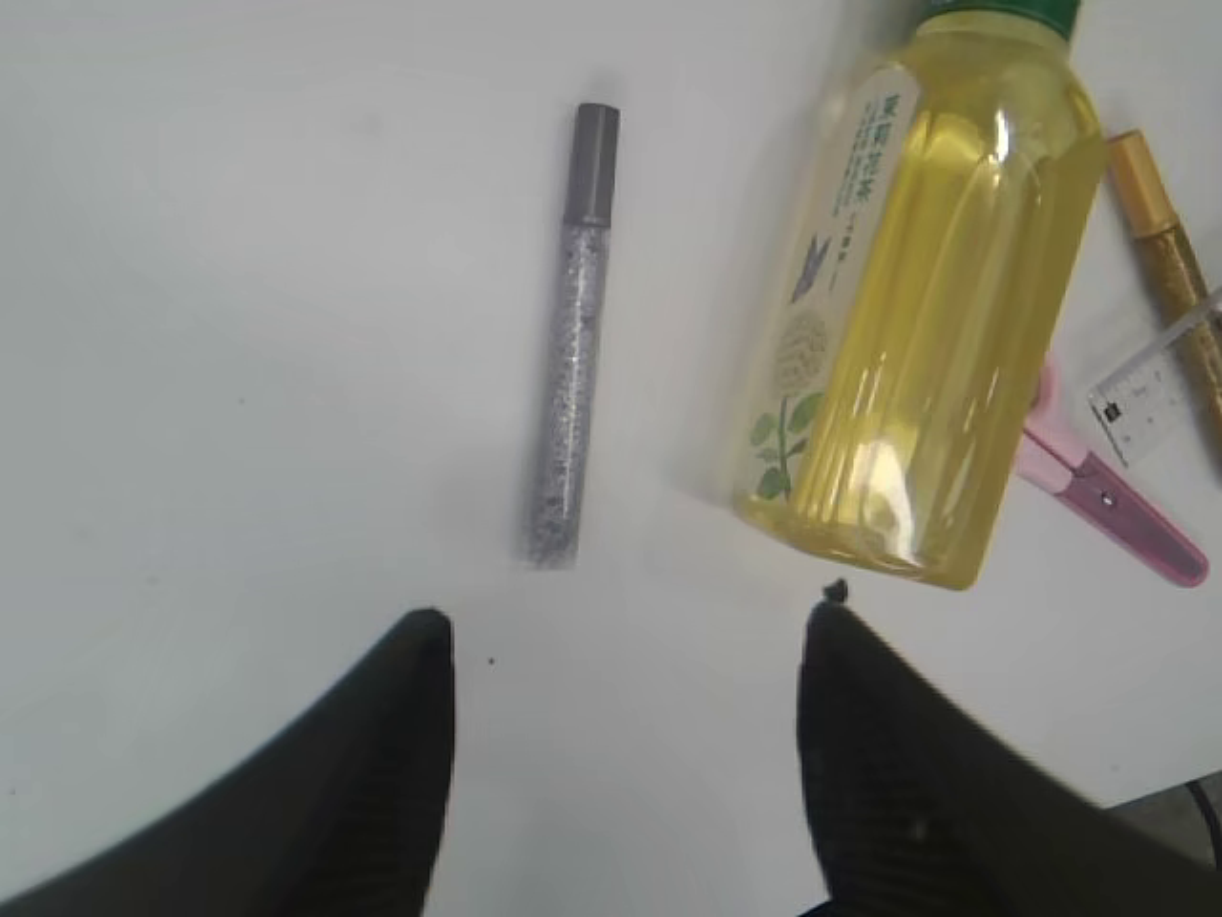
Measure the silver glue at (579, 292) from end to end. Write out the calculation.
Physical span ≈ 12.7 cm
Edges: (547, 567), (601, 104)
Span in pixels = √((601 - 547)² + (567 - 104)²) = 466 px
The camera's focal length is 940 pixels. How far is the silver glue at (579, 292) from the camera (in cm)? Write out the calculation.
Distance from the camera = focal length · physical span / span in pixels = 940 · 12.7 / 466 = 25.6 cm
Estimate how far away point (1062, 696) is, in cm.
31.9
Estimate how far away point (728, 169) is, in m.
0.27
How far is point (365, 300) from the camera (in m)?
0.25
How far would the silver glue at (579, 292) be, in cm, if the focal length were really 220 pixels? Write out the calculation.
Distance from the camera = focal length · physical span / span in pixels = 220 · 12.7 / 466 = 6.0 cm
